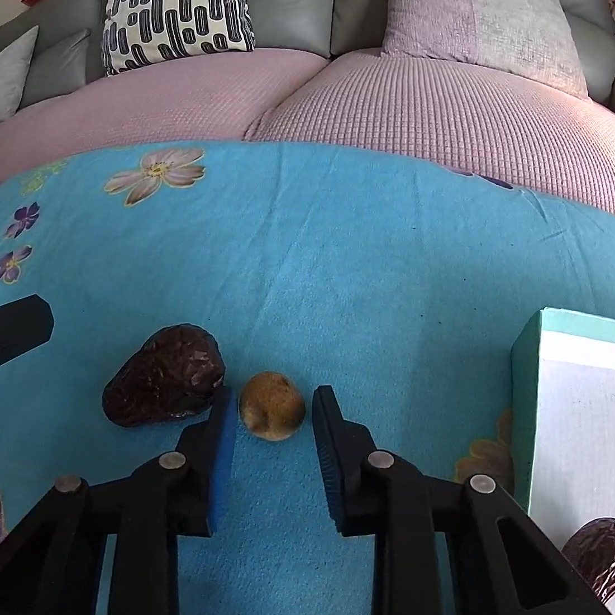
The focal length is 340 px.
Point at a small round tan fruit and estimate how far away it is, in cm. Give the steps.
Location: (272, 413)
Opposite edges: (249, 379), (292, 435)
Apparent size = sqrt((292 - 249)**2 + (435 - 379)**2) = 71 px
Actual size ~ 2.5 cm
Distance = focal length * actual size / apparent size = 340 * 2.5 / 71 = 12.0 cm
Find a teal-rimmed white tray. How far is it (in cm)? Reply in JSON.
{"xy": [524, 370], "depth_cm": 10.4}
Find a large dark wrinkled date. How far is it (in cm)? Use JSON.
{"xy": [164, 384], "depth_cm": 11.7}
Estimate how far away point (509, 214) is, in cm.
17.4
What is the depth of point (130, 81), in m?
0.520
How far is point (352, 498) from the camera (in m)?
0.070
